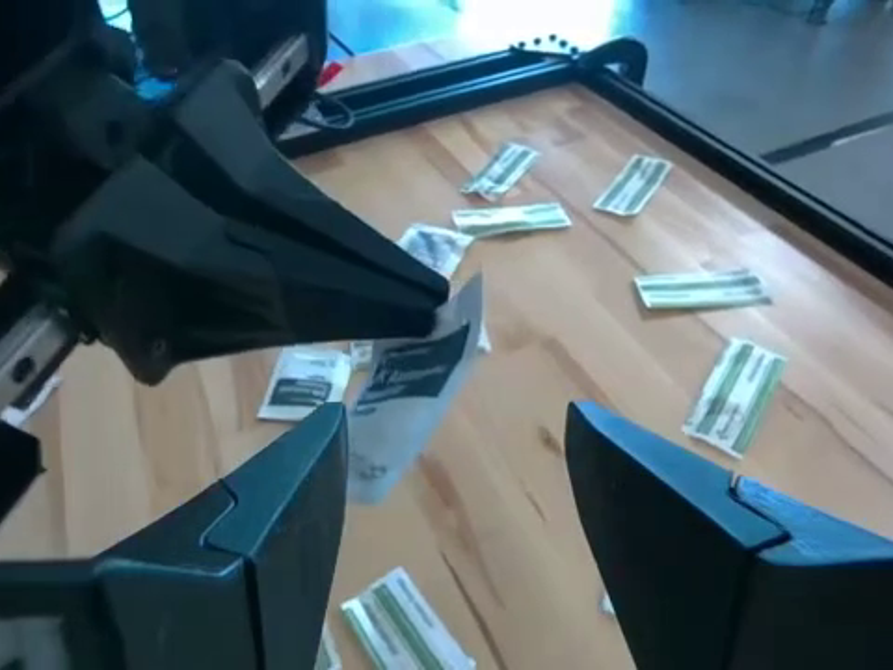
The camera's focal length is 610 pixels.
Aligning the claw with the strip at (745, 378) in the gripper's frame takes 19 centimetres to the right and 10 centimetres down.
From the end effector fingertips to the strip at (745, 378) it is 32 centimetres.
